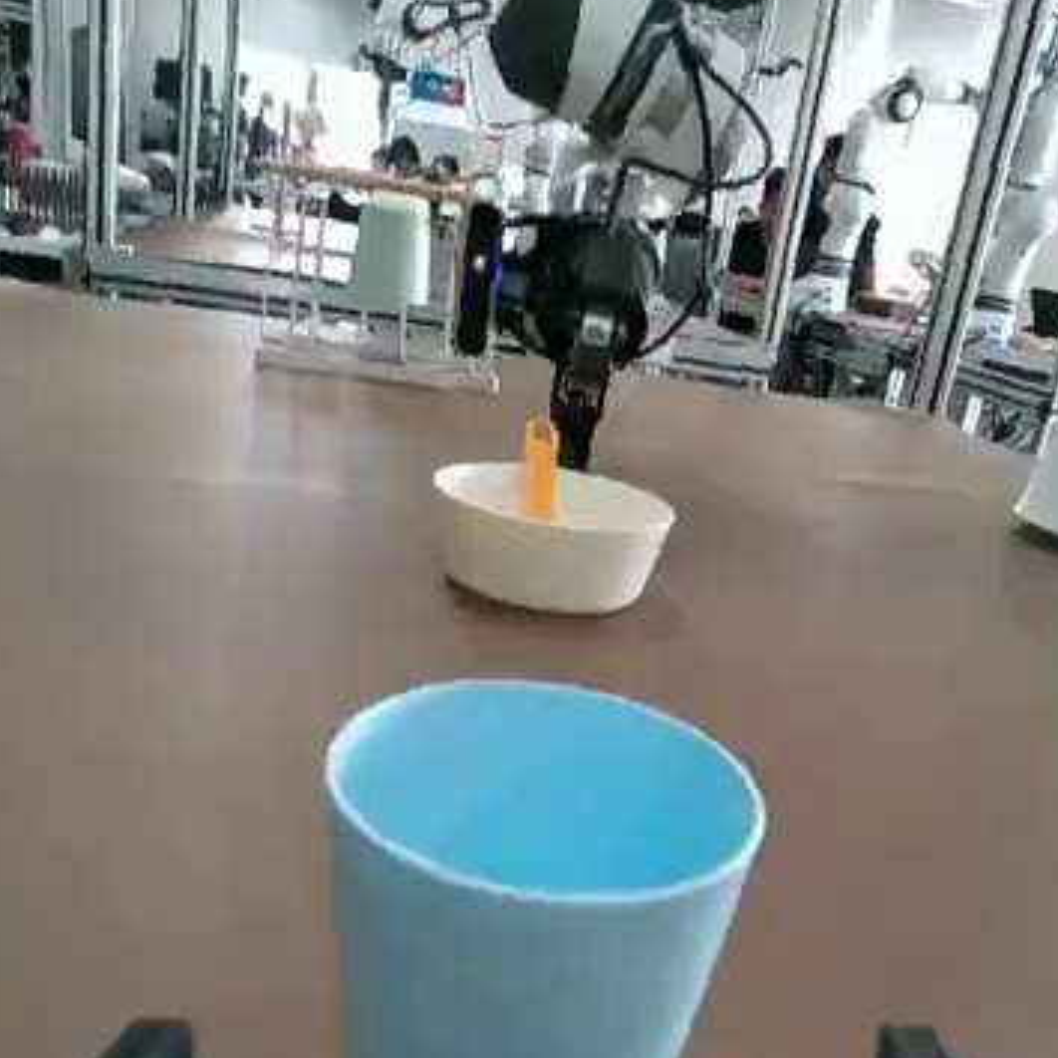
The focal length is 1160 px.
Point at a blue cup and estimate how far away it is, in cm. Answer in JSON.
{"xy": [542, 841], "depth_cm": 24.2}
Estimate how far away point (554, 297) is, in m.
0.677
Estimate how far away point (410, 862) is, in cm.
17.4
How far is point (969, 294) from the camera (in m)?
1.536
